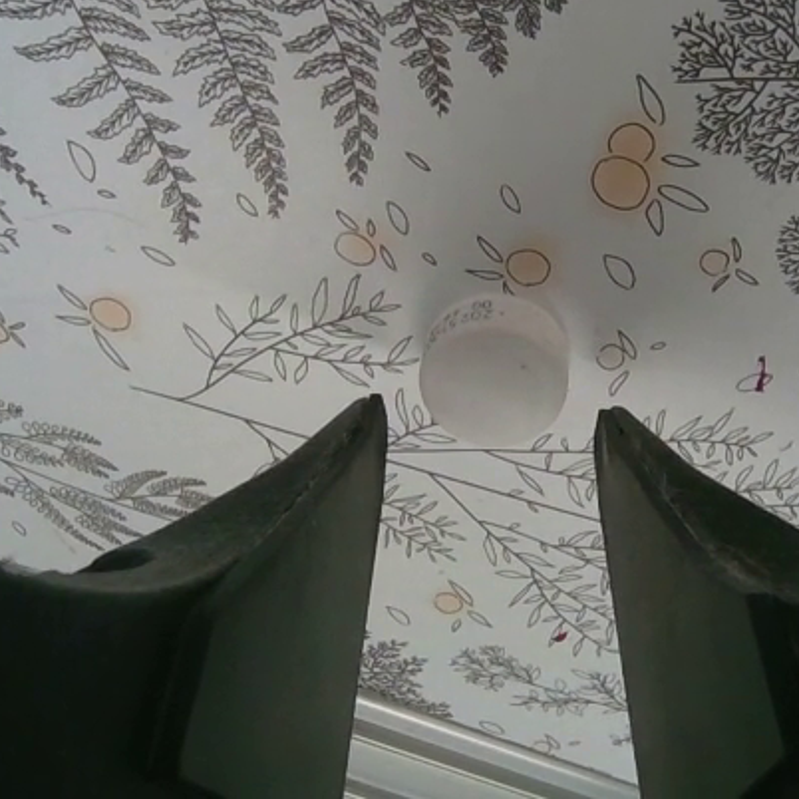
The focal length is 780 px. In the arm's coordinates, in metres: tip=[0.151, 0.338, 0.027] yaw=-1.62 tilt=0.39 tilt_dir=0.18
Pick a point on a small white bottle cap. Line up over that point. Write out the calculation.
Small white bottle cap: pixel (497, 350)
Where the gripper would land: (491, 410)
Error right in the picture ≈ 0.001 m
Error up in the picture ≈ 0.013 m
Picture right, in the arm's axes = (cos(yaw), sin(yaw)) = (cos(-1.62), sin(-1.62)) = (-0.049, -0.999)
Picture up, in the arm's axes = (-sin(yaw), cos(yaw)) = (0.999, -0.049)
Move = error right × picture right + error up × picture up = 0.001 × (-0.049, -0.999) + 0.013 × (0.999, -0.049) = (0.013, -0.002) m
Target = tip + move = (0.151, 0.338) + (0.013, -0.002) = (0.164, 0.336) m
Length of the move = √(0.013² + (-0.002)²) = 0.013 m
Already lined up (within 0.02 m)? 0.013 < 0.02, so yes
